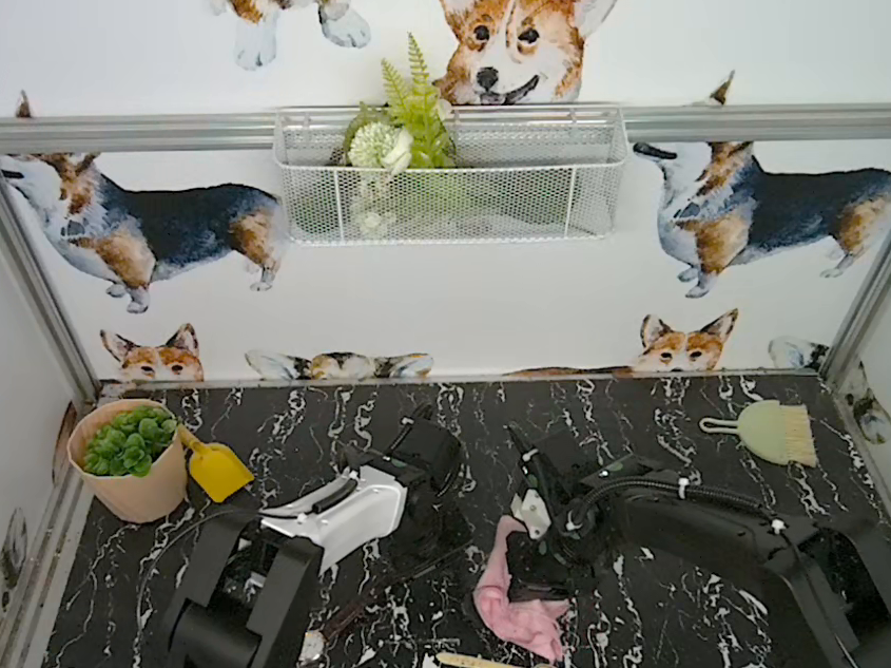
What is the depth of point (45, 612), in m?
1.009
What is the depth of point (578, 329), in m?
1.224
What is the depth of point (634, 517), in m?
0.696
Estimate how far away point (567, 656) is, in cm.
94.9
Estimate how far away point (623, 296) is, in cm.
117.7
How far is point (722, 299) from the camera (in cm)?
118.1
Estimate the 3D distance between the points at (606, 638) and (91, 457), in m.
0.676
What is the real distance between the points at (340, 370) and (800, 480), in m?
0.710
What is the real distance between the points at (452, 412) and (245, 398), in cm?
32.5
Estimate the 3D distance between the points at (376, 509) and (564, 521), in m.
0.180
